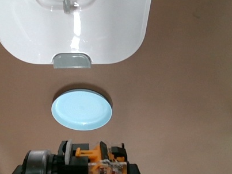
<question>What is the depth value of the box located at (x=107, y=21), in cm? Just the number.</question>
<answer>33.5</answer>
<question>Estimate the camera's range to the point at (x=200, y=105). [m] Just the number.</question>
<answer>0.708</answer>
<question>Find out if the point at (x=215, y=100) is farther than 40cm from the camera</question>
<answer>Yes.</answer>
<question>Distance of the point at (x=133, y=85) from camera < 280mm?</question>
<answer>No.</answer>
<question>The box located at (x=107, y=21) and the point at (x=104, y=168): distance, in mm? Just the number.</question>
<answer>251</answer>
